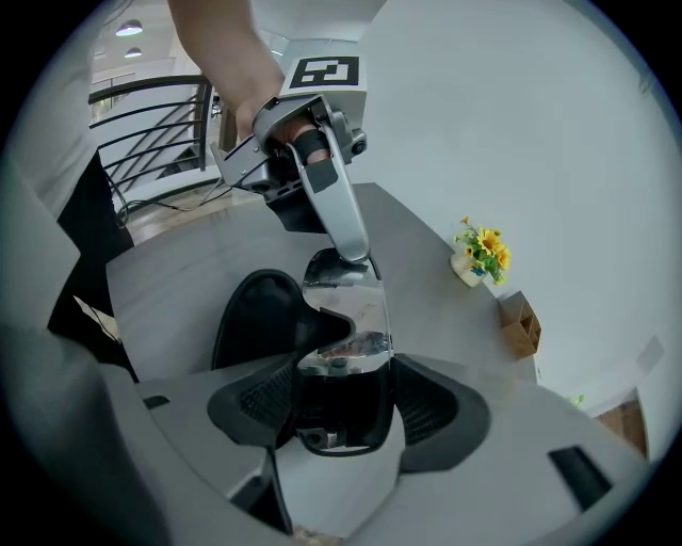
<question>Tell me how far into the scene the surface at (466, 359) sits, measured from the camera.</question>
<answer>0.265 m</answer>
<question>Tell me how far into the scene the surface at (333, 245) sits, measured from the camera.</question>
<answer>0.284 m</answer>
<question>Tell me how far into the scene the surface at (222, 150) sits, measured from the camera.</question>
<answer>0.103 m</answer>
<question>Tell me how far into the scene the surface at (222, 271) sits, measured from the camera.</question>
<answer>0.170 m</answer>
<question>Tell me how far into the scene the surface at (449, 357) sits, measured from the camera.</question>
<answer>0.250 m</answer>
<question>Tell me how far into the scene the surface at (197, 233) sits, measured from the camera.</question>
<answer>0.178 m</answer>
